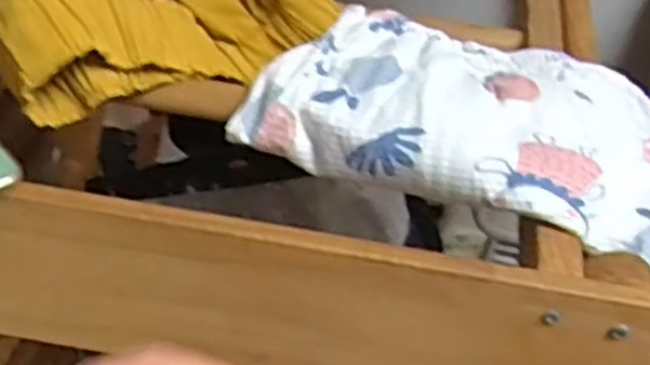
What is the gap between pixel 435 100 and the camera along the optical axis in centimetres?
52.9

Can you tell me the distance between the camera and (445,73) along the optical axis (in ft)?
1.832

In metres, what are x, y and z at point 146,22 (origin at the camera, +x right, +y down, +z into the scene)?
(-0.126, -0.113, 0.579)

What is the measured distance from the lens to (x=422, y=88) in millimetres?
538

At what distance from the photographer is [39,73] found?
0.514 metres

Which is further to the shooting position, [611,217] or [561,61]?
[561,61]

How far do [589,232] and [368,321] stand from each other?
14.8 cm

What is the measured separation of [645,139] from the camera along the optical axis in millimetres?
570

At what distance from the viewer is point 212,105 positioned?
1.900 feet

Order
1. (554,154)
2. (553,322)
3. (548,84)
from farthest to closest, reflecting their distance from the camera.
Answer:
(548,84)
(554,154)
(553,322)

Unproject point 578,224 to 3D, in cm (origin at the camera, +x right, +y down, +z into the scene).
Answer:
(15.6, 2.6, 48.3)

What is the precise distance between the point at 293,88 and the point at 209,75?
0.083m

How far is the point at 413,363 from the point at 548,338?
0.283 feet

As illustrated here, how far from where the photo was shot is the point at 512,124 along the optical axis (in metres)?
0.533

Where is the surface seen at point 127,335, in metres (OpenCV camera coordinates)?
(-0.138, 0.107, 0.546)

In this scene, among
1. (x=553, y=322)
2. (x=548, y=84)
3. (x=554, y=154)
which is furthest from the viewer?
(x=548, y=84)

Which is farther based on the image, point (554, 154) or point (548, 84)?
point (548, 84)

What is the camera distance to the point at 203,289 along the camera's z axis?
1.649 feet

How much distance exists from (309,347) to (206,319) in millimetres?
73

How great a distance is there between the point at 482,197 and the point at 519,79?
125mm

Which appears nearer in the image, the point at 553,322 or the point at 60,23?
the point at 553,322

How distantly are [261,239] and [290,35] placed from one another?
0.249 metres

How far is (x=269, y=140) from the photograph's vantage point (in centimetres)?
55.2
